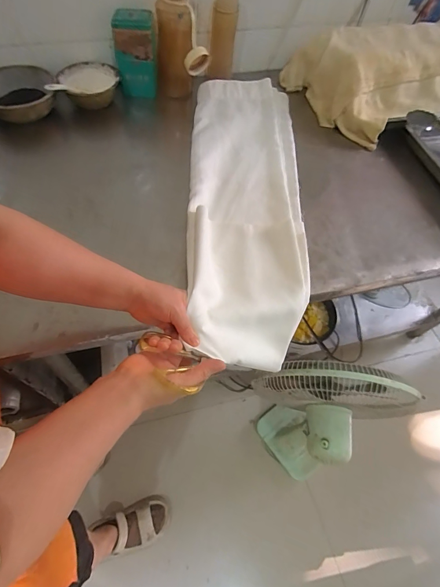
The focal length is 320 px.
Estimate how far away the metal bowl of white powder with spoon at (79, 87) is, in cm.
86.1
